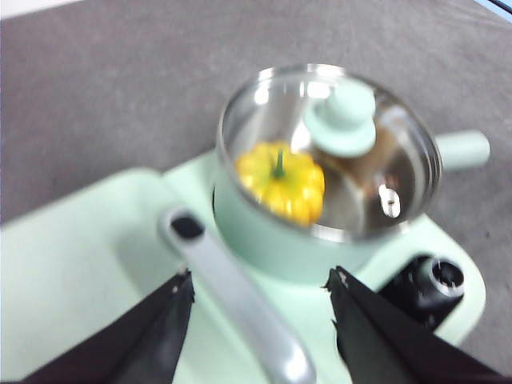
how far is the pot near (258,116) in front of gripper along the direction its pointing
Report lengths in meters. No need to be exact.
Around 0.20 m.
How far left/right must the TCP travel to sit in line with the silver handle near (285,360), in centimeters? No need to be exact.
Right by 1 cm.
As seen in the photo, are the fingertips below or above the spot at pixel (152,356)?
Above.
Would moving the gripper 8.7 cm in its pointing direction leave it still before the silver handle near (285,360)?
No.
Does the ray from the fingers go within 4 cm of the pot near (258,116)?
Yes.
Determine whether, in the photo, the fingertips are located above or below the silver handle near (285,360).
Above.
